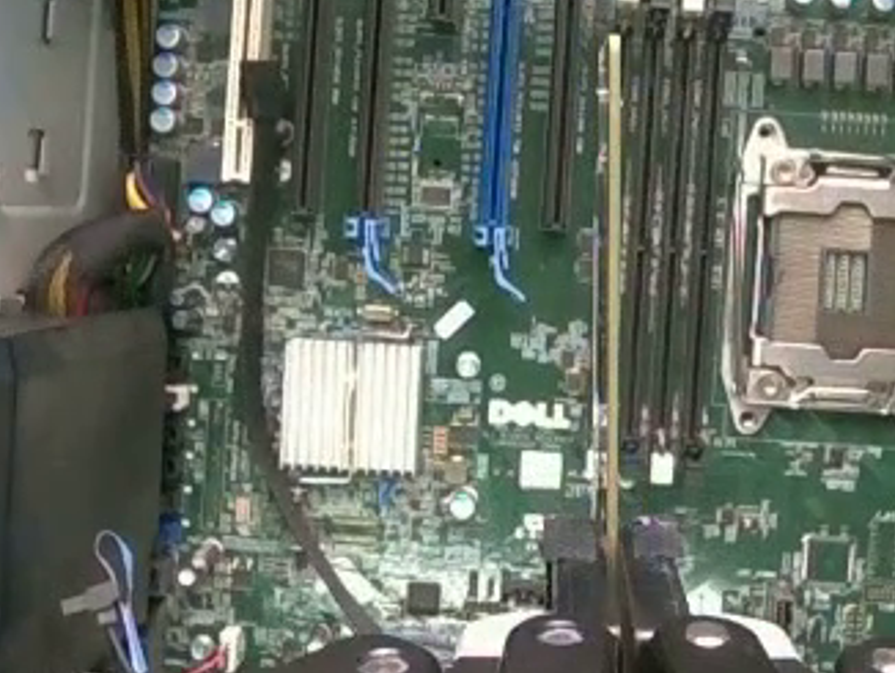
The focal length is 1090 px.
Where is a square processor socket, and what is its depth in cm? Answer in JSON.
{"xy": [844, 240], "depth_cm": 35.1}
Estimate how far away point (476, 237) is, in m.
0.345
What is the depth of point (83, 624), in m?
0.260
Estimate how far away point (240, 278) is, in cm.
34.7
